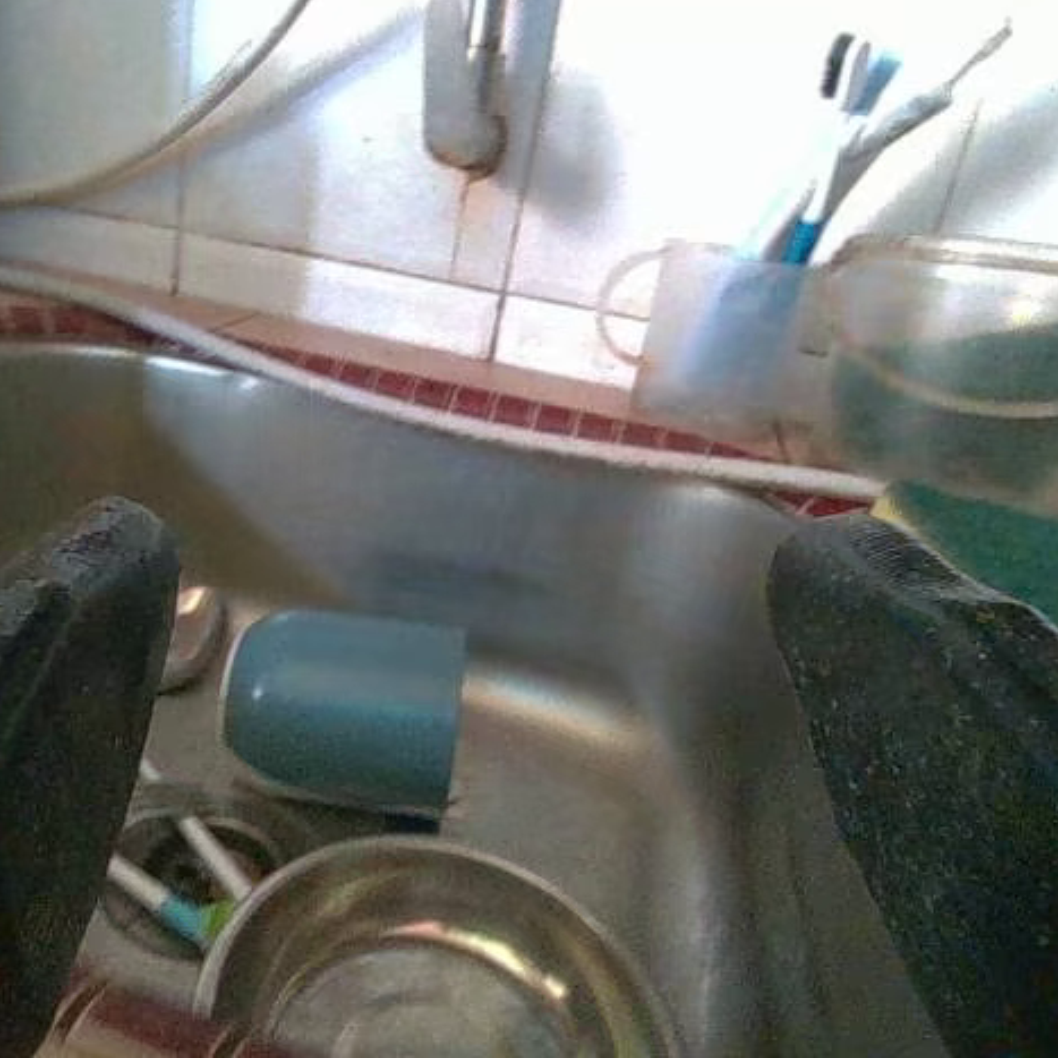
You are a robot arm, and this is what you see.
Any idea how wide the blue cup is? Round it. Don't use digits.
four inches
between the steel bowl seen at <384, 945> and the blue cup which is further from camera
the blue cup
